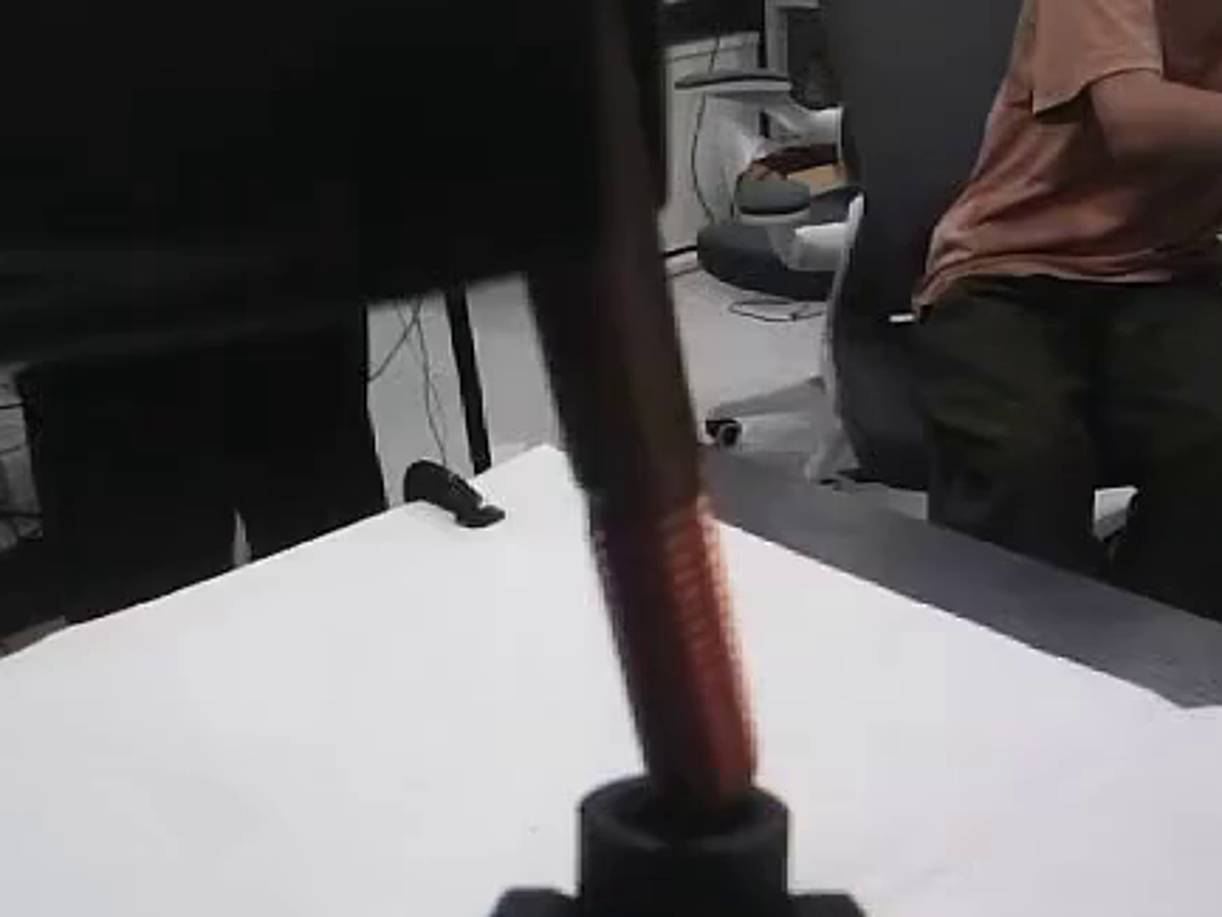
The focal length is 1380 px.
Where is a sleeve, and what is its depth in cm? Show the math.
Pixel: (1130, 43)
Opposite edges: (1031, 57), (1161, 57)
Span in the image = 1161 - 1031 = 130 px
True span ≈ 13.8 cm
Distance from the camera = focal length × true span / span in the image = 1380 × 13.8 / 130 = 146.5 cm
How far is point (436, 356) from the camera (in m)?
2.672
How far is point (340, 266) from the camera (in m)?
0.078
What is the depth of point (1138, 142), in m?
1.375
